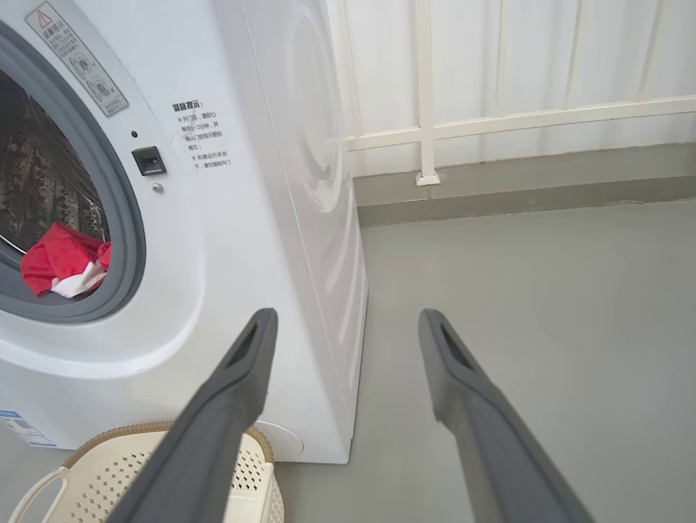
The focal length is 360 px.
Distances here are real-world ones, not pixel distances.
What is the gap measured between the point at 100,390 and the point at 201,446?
0.525 meters

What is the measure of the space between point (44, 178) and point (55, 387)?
0.352 metres

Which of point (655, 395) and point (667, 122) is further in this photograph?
point (667, 122)

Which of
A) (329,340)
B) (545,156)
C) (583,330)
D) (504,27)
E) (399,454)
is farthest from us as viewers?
(545,156)

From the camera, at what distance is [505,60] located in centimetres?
98.5

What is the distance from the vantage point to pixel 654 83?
39.24 inches

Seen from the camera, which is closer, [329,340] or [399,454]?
[329,340]

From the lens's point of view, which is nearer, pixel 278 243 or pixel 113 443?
pixel 278 243

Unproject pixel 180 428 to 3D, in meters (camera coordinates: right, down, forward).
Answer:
(-0.032, 0.032, 0.066)

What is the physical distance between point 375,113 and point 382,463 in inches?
36.81

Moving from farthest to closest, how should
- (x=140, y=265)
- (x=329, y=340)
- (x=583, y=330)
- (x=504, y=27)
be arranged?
(x=504, y=27) → (x=583, y=330) → (x=329, y=340) → (x=140, y=265)

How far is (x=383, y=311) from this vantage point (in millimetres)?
794

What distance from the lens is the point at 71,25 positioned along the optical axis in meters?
0.239

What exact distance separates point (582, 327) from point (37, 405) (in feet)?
3.033

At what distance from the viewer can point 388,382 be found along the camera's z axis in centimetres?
63.9

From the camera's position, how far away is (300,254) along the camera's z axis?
0.352 metres

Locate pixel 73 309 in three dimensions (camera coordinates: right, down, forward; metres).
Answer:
(-0.329, 0.058, 0.410)

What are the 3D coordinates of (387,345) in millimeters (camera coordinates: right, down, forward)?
(78, 167, 710)

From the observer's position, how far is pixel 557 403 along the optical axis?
0.553 meters

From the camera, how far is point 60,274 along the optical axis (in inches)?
17.11

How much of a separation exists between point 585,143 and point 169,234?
127.5 cm

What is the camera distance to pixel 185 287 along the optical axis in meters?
0.367

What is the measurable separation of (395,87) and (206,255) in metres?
0.920
